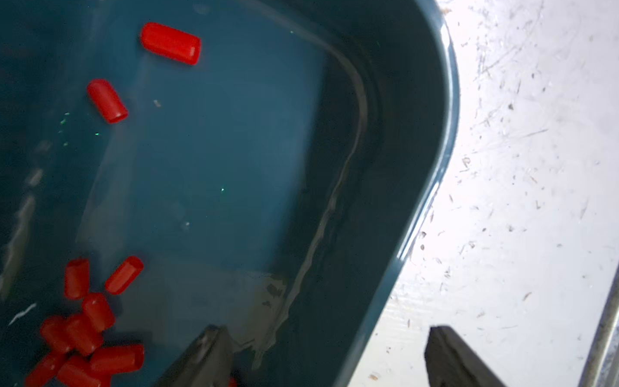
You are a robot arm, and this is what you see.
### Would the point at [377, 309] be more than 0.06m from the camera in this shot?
Yes

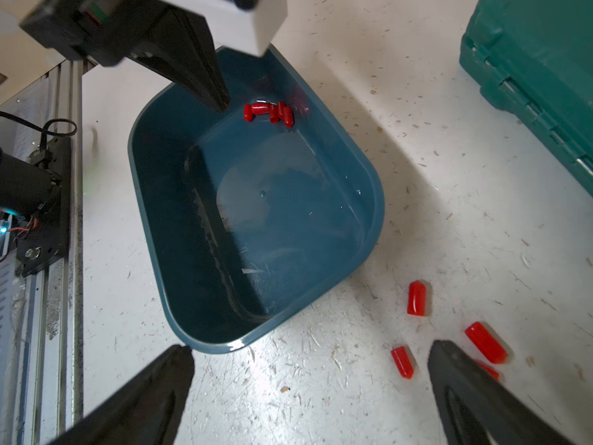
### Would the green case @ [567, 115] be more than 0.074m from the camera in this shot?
Yes

